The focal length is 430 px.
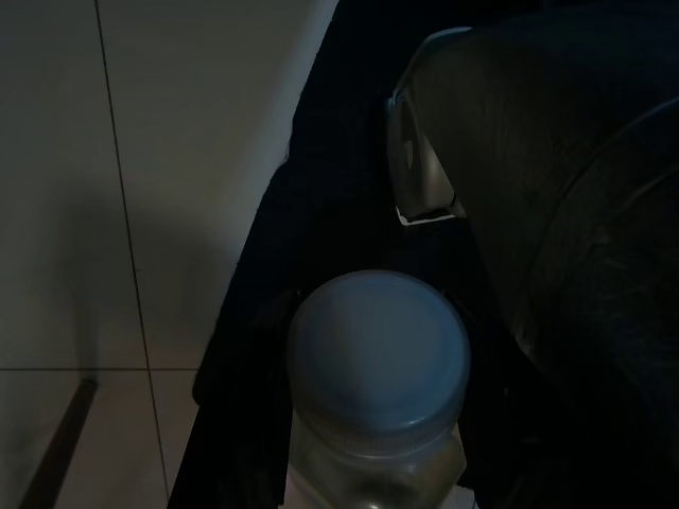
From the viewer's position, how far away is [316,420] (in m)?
0.080

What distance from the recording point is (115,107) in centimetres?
54.0

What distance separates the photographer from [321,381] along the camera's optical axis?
80 millimetres

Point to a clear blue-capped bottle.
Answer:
(377, 365)

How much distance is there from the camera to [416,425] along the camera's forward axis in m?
0.076

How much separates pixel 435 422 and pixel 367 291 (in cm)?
3.0

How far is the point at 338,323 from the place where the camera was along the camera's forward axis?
0.284ft

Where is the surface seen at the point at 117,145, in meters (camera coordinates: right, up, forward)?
(-0.295, 0.151, 0.563)

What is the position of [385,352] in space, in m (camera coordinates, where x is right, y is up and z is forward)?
(0.009, -0.018, 0.081)

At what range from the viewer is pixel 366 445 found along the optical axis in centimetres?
7.7

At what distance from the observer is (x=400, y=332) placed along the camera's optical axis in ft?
0.276

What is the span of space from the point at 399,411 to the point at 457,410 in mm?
12

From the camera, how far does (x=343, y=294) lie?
92 mm
